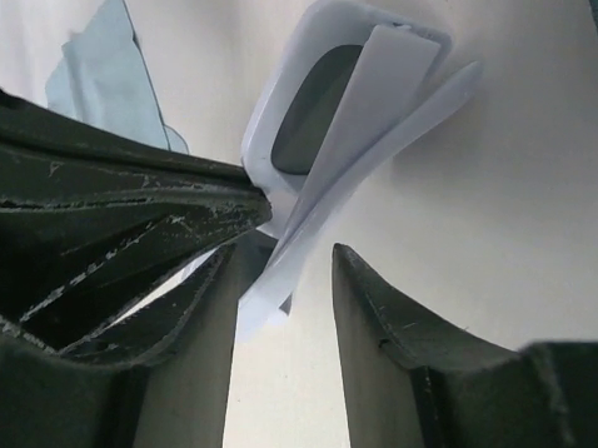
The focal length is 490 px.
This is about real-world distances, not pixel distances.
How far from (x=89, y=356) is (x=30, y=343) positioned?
0.079 meters

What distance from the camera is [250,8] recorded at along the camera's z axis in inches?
7.26

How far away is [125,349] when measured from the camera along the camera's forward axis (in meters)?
0.074

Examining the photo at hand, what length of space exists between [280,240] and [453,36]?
0.256 ft

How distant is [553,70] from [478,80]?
19mm

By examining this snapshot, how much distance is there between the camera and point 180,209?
143 millimetres

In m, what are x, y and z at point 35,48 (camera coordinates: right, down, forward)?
(-0.184, -0.122, 0.327)

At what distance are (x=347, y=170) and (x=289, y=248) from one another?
0.033 m

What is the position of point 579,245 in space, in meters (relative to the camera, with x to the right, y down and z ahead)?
(0.073, 0.006, 0.130)

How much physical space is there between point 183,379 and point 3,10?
15.42 inches

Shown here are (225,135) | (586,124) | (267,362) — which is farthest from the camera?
(267,362)

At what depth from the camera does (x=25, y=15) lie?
12.78 inches

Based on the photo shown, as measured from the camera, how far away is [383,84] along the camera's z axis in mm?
123

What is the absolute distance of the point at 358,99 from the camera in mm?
124

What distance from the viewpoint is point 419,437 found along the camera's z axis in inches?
2.28

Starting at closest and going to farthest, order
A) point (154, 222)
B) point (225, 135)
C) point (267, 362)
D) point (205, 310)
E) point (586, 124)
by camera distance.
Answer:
point (205, 310), point (586, 124), point (154, 222), point (225, 135), point (267, 362)

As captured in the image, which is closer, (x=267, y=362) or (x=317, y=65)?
(x=317, y=65)

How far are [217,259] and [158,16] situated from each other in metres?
0.152

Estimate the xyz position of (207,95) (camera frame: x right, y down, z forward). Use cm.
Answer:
(-4.2, -5.8, 21.6)

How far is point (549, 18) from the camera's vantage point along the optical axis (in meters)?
0.119

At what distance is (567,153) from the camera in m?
0.125

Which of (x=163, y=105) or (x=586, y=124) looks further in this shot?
(x=163, y=105)
